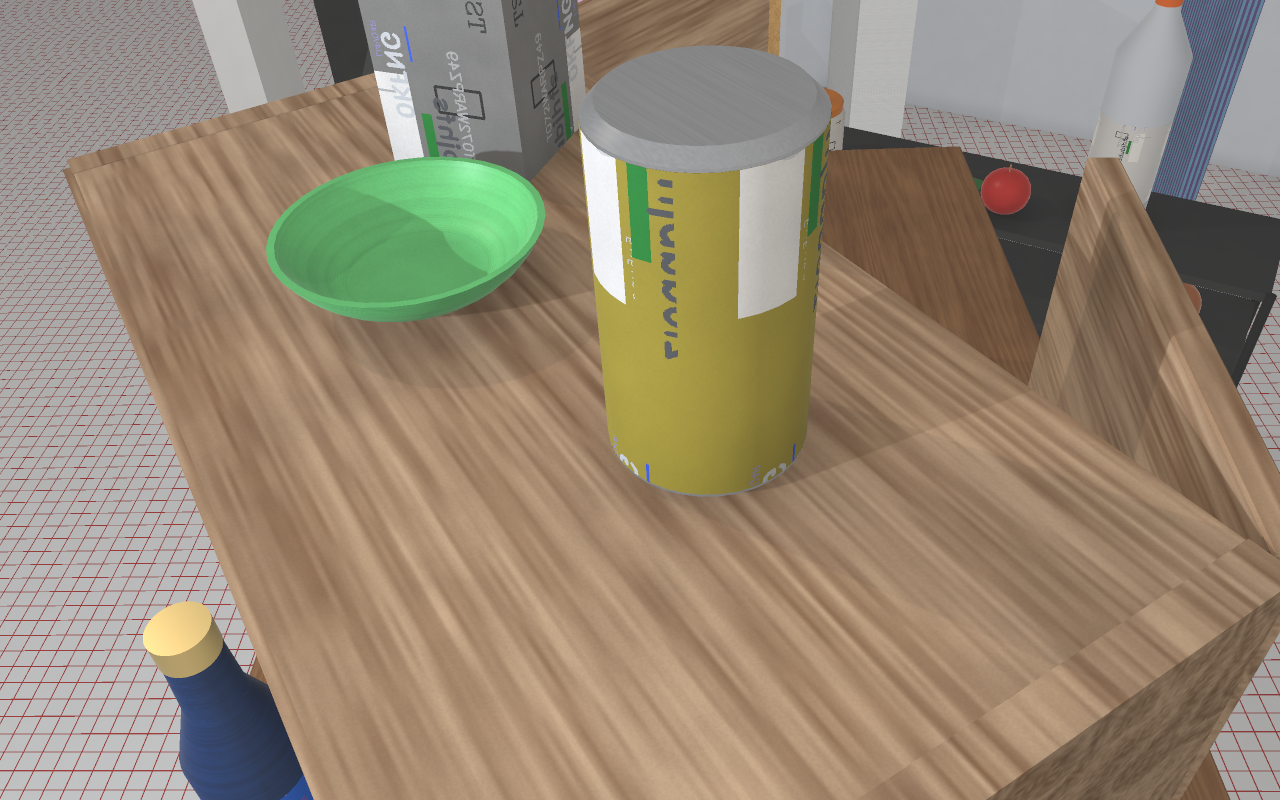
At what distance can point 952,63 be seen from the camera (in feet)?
9.95

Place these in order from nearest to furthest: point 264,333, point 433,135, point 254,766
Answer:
point 264,333 → point 433,135 → point 254,766

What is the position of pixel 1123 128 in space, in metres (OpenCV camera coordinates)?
(0.612, -0.343, 1.322)

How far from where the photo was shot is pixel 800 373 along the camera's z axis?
1.015 ft

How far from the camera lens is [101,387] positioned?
235.3 centimetres

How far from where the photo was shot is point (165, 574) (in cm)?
193.4

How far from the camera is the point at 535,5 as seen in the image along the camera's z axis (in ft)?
1.48

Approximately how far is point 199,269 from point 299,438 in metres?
0.13

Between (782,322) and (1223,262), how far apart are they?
129.1cm

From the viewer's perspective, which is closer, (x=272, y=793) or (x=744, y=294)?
(x=744, y=294)

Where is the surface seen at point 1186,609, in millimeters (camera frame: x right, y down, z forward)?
(151, 58, 289)

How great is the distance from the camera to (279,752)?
521 millimetres

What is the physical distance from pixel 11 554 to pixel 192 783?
1770mm

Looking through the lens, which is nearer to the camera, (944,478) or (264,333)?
(944,478)

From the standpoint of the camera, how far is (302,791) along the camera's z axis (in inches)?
21.48

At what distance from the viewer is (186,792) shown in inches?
63.22

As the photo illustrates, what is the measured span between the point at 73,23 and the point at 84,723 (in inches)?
129.79
